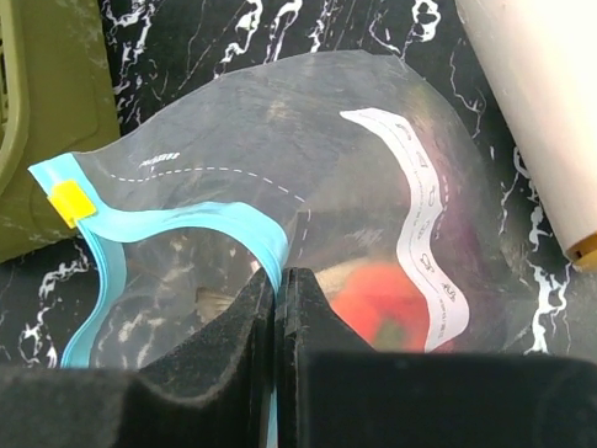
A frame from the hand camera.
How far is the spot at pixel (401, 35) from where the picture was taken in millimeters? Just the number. 462
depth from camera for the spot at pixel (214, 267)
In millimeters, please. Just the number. 181
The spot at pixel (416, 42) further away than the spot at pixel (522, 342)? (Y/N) Y.
